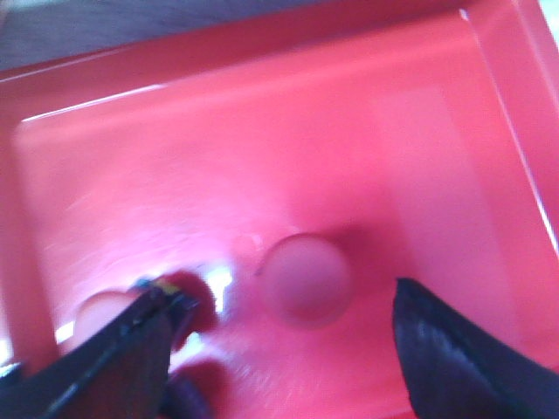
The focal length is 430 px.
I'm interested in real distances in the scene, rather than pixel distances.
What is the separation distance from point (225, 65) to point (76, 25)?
9.1 cm

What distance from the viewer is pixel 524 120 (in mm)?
256

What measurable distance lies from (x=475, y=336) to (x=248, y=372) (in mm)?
178

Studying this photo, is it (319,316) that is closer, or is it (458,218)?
(319,316)

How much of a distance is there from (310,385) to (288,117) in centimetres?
15.5

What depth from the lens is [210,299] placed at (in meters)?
0.244

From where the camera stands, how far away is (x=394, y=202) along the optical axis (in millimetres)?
254

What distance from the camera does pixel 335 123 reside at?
261mm

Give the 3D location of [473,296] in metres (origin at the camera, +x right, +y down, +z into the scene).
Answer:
(0.112, 0.055, 0.246)

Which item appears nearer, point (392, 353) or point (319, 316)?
point (319, 316)

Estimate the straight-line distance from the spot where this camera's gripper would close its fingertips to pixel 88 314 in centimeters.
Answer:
10.0

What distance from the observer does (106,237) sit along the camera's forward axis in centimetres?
24.8

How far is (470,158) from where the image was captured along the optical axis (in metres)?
0.258

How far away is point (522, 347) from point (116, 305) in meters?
0.216

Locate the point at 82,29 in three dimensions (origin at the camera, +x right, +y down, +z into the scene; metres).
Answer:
(-0.114, -0.100, 0.256)

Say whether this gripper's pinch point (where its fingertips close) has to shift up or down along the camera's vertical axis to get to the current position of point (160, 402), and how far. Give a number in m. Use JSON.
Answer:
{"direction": "down", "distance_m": 0.018}

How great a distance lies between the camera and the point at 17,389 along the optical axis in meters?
0.070

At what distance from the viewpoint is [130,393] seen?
0.287ft

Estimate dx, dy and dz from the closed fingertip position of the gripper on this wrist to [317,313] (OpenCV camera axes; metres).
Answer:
(0.013, 0.014, 0.055)

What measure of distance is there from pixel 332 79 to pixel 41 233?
19.0cm

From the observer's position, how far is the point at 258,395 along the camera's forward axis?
9.32 inches

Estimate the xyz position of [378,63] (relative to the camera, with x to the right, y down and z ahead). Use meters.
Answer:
(0.063, -0.084, 0.266)

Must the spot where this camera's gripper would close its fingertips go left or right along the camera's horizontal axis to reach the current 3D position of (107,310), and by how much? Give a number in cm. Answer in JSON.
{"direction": "left", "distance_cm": 7.0}

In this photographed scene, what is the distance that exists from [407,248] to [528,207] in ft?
0.251
